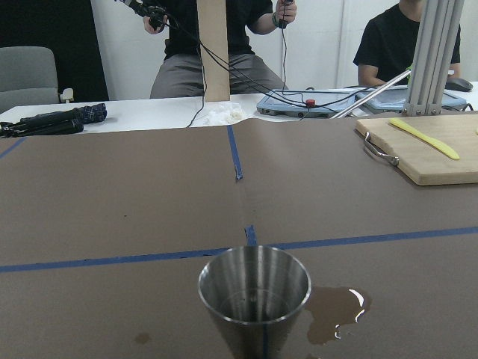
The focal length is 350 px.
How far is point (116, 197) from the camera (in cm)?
45.6
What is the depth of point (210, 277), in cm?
16.1
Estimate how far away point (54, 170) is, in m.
0.543
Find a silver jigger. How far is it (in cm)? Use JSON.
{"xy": [255, 287], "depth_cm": 17.5}
